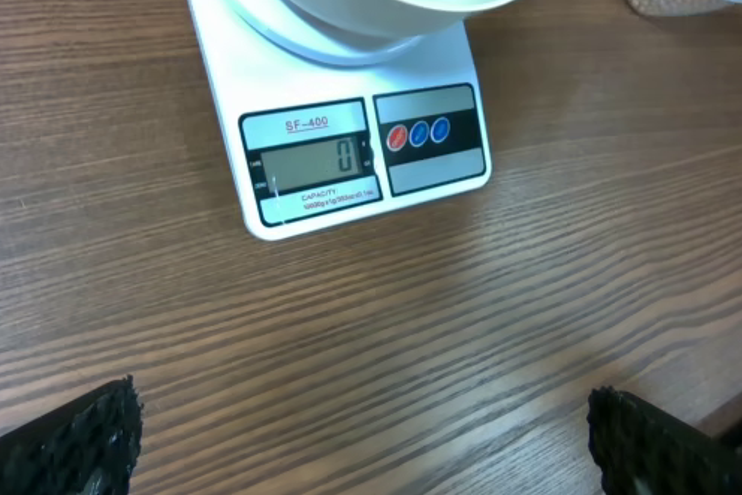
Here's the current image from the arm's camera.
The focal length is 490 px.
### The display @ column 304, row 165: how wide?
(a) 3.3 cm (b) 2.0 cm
b

